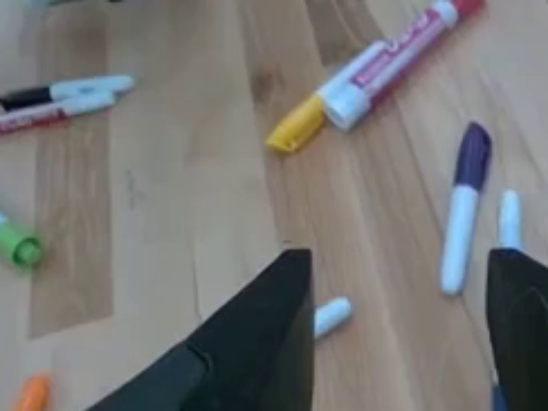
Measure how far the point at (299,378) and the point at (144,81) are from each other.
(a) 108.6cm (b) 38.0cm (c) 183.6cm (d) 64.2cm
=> (b) 38.0cm
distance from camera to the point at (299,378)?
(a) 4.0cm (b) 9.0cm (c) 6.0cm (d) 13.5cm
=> (b) 9.0cm
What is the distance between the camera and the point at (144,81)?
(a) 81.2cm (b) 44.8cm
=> (b) 44.8cm
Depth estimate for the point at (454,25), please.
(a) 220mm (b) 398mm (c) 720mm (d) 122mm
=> (b) 398mm
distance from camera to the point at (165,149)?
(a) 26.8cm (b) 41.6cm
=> (b) 41.6cm
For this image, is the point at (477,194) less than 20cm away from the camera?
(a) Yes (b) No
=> (b) No
